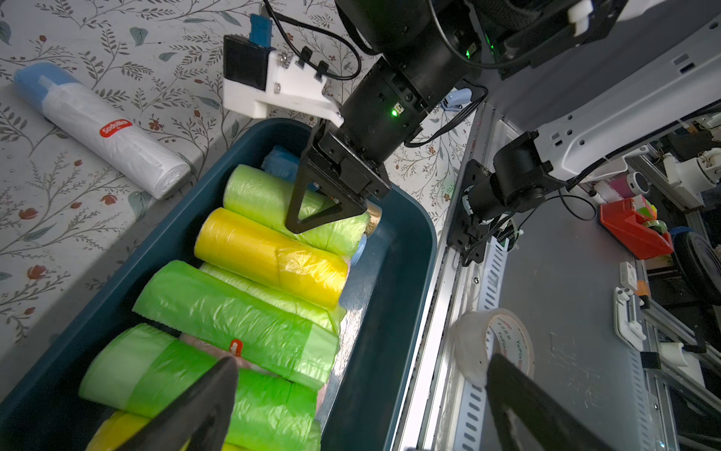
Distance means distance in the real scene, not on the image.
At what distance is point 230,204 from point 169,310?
90 millimetres

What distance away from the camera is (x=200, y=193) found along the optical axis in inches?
8.79

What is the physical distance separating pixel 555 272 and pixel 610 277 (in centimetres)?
19.2

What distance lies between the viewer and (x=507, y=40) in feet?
0.477

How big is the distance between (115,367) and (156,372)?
0.023 meters

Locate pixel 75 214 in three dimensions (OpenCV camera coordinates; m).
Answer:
(-0.269, -0.009, 0.239)

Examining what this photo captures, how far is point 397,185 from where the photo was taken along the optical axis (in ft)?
1.365

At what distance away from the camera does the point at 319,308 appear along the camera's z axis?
0.236m

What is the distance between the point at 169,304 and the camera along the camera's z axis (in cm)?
17.7

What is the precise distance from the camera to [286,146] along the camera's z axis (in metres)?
0.305

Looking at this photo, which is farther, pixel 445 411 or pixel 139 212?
pixel 445 411

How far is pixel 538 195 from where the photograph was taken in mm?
345

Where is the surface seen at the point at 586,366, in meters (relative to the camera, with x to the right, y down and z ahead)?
(0.396, 0.232, 0.441)

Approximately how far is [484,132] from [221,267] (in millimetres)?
585

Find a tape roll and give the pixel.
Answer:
(492,343)

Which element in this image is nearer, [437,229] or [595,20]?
[595,20]

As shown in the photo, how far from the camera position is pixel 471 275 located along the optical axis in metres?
0.408

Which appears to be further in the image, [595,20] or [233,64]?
[233,64]
